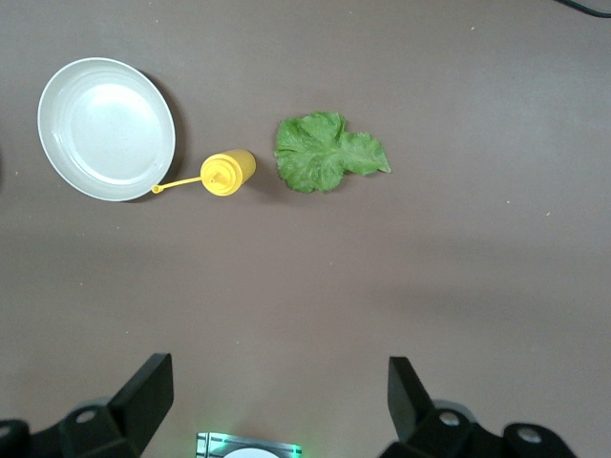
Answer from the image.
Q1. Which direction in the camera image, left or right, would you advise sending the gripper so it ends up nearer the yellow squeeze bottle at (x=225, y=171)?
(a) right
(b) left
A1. (b)

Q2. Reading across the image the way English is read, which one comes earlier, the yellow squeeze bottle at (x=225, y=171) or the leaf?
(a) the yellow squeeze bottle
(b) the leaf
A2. (a)

